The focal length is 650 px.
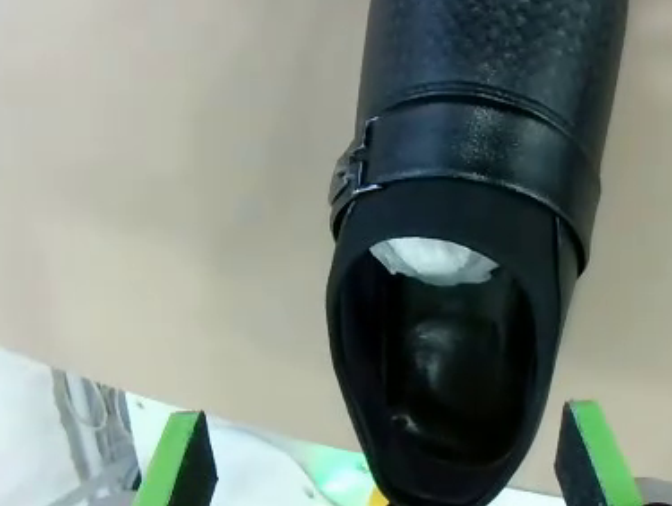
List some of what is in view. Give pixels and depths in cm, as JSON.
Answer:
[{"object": "shoe", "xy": [493, 151], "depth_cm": 16.2}]

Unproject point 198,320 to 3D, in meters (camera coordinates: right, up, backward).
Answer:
(-0.071, -0.035, -0.328)

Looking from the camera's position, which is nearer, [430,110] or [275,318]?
[430,110]

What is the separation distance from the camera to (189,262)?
0.316 meters

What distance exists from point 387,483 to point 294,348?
0.121 meters

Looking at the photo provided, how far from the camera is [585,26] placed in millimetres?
166

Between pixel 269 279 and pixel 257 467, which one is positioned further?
pixel 257 467

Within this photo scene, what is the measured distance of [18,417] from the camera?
162.1cm

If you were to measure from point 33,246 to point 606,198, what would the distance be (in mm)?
308

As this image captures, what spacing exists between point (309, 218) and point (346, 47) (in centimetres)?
7.6

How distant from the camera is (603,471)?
103 mm

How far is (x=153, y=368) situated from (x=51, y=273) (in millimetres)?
83

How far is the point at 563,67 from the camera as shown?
16.5cm

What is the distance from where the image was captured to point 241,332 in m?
0.321

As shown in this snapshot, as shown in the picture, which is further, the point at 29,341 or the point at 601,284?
the point at 29,341

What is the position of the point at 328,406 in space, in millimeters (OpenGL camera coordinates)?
(-4, -76, -318)

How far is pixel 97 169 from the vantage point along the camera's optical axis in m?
0.316

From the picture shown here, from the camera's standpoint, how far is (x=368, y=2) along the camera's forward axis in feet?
0.780
